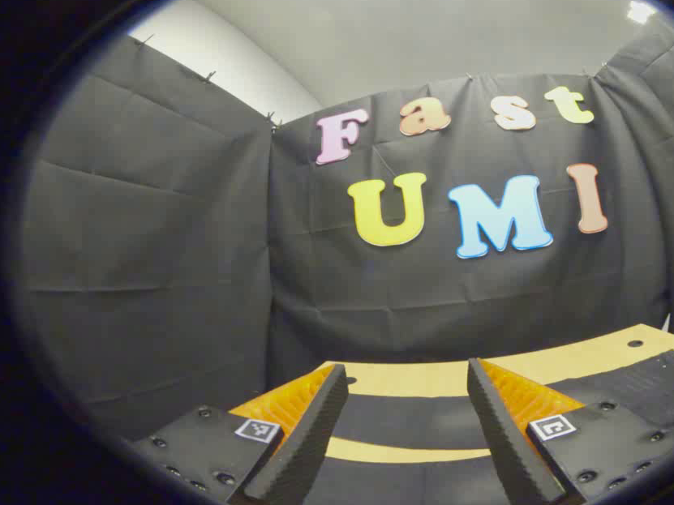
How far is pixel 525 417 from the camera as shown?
0.170 ft

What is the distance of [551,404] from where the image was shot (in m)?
0.05

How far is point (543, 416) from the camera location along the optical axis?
4.8 centimetres

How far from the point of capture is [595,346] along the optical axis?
1.233ft

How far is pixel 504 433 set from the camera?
0.158ft

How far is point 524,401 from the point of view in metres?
0.06
